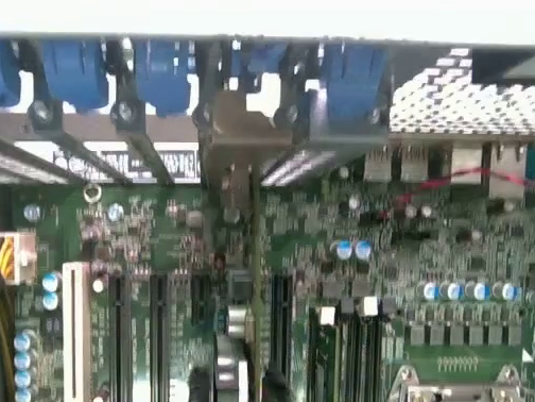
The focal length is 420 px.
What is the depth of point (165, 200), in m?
0.212
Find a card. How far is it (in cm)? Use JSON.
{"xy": [243, 318], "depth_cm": 15.2}
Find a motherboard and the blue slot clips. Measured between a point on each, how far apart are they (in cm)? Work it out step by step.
Motherboard: pixel (430, 253), depth ≈ 21.6 cm
Blue slot clips: pixel (159, 72), depth ≈ 8.9 cm
Difference across the image ≈ 12.9 cm
Depth difference = 21.6 − 8.9 = 12.7 cm
Distance = √(difference across the image² + depth difference²) = √(12.9² + 12.7²) = 18.1 cm
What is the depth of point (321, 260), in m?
0.215
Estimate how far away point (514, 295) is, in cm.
21.4
